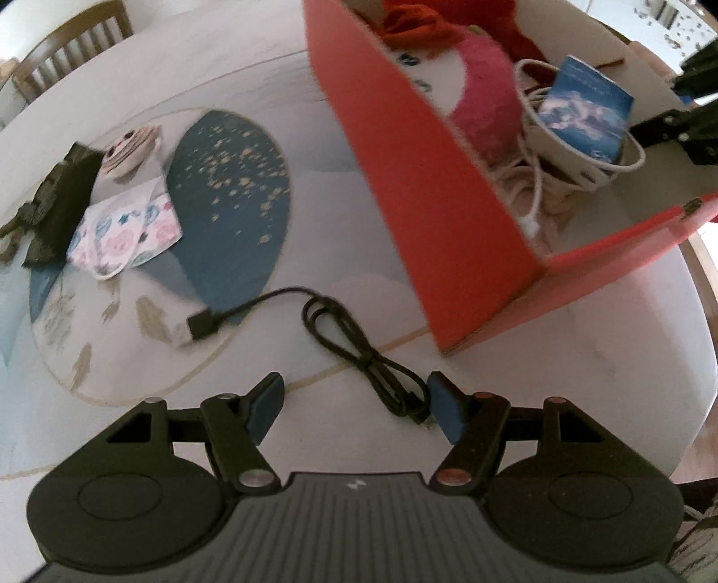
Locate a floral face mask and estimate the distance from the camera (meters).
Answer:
[125,233], 0.186 meters

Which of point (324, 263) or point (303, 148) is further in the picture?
point (303, 148)

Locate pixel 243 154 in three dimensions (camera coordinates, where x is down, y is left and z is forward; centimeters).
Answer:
(-10.0, 7.8, 20.8)

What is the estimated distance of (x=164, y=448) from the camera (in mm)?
63

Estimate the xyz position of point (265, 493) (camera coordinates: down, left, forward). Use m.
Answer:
(0.037, 0.017, 0.055)

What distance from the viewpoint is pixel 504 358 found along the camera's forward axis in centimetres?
16.2

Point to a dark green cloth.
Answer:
(54, 210)

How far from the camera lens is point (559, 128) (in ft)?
0.45

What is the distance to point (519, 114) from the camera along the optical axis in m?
0.14

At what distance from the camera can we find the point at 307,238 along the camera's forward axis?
18.5 centimetres

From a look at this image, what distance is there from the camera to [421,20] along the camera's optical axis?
5.02 inches

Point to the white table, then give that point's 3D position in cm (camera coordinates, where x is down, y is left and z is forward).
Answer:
[583, 358], at (3.5, -13.3, 16.1)

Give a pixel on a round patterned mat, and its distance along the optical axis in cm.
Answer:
(224,197), 19.6 cm

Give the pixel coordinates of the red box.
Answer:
[430, 179]

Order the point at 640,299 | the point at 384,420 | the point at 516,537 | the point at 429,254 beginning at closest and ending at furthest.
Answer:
1. the point at 516,537
2. the point at 429,254
3. the point at 384,420
4. the point at 640,299

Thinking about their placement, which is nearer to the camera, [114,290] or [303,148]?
[114,290]

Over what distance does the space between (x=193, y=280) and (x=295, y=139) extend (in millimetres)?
118

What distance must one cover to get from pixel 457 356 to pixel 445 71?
14.4cm

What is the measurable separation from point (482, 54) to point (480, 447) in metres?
0.17

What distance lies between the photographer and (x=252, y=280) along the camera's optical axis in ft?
0.58

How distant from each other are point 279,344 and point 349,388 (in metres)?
0.04

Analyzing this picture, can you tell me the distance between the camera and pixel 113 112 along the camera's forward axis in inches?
9.48

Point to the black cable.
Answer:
[359, 354]
